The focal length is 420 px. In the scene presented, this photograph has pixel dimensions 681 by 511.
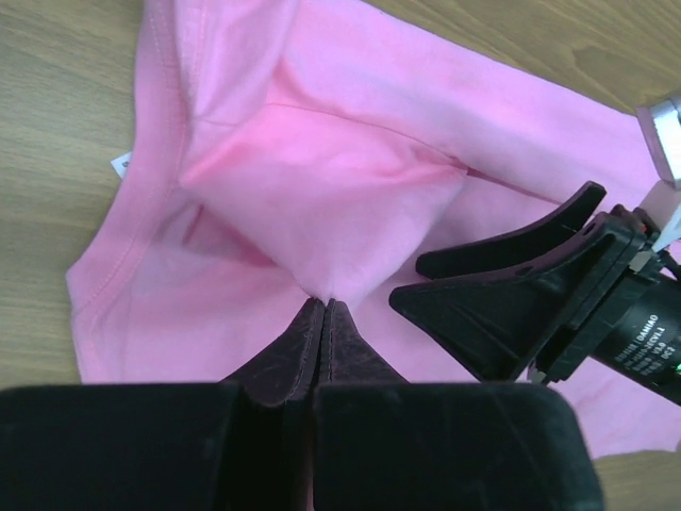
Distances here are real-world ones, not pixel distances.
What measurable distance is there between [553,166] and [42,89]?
33.1 cm

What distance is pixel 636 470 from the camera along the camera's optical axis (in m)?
0.486

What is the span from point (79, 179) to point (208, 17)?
0.099m

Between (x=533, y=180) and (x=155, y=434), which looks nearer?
(x=155, y=434)

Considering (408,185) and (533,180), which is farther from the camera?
(533,180)

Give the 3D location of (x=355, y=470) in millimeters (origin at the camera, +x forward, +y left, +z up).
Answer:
(30, -1, -15)

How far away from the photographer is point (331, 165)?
0.790 feet

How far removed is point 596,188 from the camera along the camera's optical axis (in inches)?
9.16

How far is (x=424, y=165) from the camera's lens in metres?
0.273

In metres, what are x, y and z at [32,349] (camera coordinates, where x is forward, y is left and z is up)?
(0.203, 0.153, -0.043)

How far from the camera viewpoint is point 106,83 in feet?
0.651

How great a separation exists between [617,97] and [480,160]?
178 millimetres

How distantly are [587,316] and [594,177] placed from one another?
210 mm

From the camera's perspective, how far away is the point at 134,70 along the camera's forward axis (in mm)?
203

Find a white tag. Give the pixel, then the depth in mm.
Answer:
(120, 163), 206 mm

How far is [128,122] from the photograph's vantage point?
205 mm

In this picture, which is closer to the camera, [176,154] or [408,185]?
[176,154]

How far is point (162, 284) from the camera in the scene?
0.726 ft
